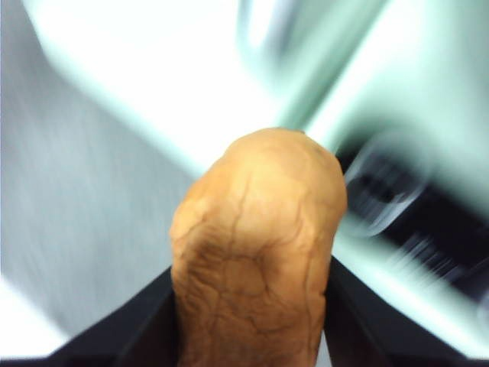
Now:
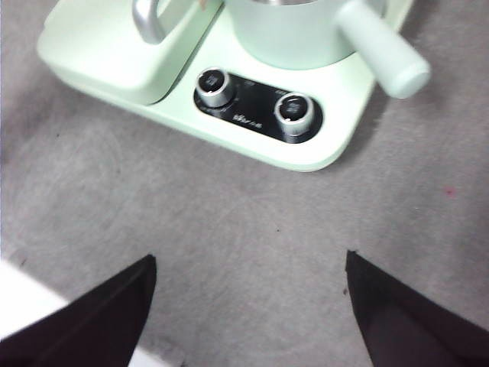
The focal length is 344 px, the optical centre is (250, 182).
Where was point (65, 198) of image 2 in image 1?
[106, 246]
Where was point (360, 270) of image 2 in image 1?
on the gripper
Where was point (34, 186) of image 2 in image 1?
[61, 215]
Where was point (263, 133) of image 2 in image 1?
[456, 294]
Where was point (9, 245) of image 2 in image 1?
[40, 293]
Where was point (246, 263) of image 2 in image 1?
out of view
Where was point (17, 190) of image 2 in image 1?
[40, 216]
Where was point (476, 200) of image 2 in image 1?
out of view
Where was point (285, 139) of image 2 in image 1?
out of view
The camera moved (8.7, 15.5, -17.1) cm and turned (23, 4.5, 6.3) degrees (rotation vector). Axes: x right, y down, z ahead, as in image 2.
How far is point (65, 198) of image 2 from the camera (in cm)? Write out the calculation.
Same point in image 1: (106, 246)
Lens distortion: small
With the camera's turn undone = (106, 246) rotated by (-23, -4.5, -6.3) degrees = (59, 439)
Disparity in y = 439 - 198 = 241 px
Pixels from centre = 439 - 182 = 257 px
Depth = (focal length · move down - pixels from centre · move ahead) / disparity = (344 · 15.5 - 257 · (-17.1)) / 241 = (5332 - (-4394.7)) / 241 = 9726.7 / 241 = 40.4 cm
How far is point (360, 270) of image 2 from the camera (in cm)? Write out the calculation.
Same point in image 1: it moves with the camera, so can't triangulate
Depth by eye ≈ 10.6 cm
